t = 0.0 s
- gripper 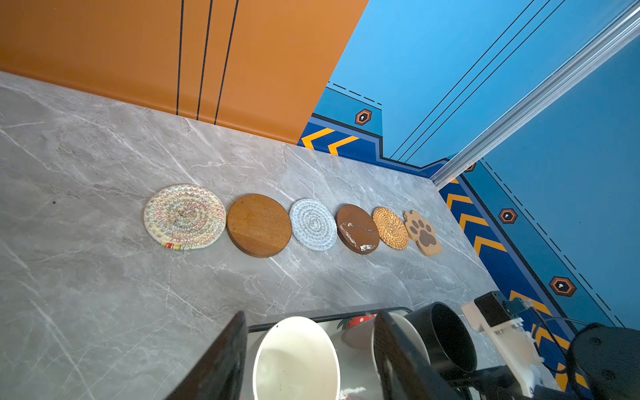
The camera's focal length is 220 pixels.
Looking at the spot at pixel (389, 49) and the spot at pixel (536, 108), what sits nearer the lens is the spot at pixel (389, 49).
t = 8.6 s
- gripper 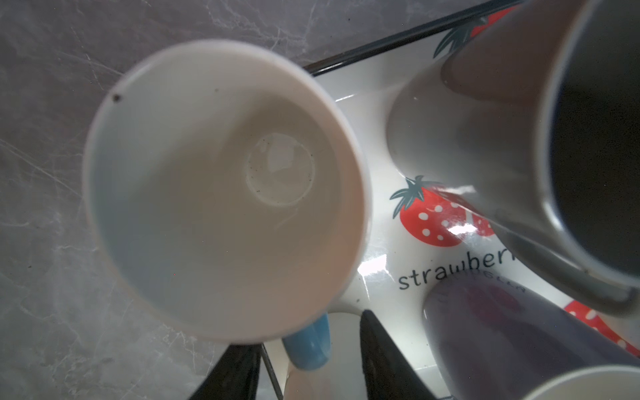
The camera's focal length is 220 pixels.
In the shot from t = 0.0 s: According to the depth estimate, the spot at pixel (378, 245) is 49.4 centimetres from the camera.
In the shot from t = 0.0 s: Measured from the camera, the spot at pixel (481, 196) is 74.7 centimetres away.
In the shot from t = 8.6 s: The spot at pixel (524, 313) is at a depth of 12.7 centimetres.
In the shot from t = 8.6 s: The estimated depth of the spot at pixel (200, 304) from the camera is 7.8 centimetres.
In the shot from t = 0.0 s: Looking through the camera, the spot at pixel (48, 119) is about 32.3 centimetres away.
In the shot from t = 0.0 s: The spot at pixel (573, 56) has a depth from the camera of 57.3 centimetres.
